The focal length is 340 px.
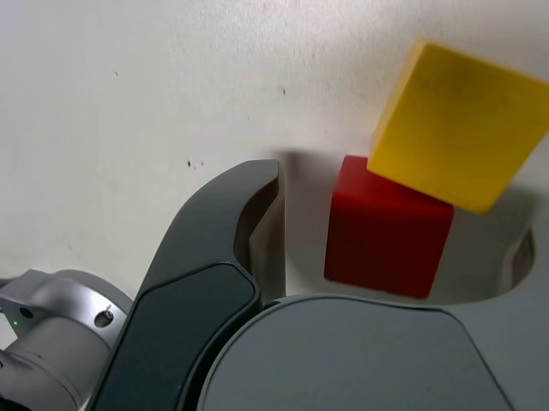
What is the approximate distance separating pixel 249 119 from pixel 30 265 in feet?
0.748

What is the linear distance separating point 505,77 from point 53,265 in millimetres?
292

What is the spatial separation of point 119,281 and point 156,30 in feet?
0.562

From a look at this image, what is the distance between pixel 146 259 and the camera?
0.721ft

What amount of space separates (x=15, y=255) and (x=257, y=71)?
249mm

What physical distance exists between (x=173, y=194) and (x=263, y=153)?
0.201 feet

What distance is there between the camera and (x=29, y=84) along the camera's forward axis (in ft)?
0.588

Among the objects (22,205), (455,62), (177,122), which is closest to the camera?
(455,62)

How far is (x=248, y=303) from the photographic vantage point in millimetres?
67

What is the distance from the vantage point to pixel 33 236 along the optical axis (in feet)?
0.801

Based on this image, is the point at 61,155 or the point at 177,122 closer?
the point at 177,122

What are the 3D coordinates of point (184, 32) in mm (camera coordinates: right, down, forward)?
(-37, -74, 142)

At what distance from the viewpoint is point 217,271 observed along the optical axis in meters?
0.074

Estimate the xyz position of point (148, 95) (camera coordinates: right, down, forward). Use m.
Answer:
(-0.060, -0.054, 0.161)

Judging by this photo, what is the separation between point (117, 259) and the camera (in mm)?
229

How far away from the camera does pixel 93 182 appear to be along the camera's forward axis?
201 millimetres

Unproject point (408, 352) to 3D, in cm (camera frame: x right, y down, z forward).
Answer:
(2.2, 2.4, 5.4)

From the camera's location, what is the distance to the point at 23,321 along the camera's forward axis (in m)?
0.241

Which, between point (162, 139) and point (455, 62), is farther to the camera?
point (162, 139)

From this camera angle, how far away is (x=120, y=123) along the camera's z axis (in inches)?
6.86

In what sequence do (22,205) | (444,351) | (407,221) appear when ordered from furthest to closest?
1. (22,205)
2. (407,221)
3. (444,351)

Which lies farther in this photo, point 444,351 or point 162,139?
point 162,139

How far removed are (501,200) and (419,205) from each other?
0.055 m
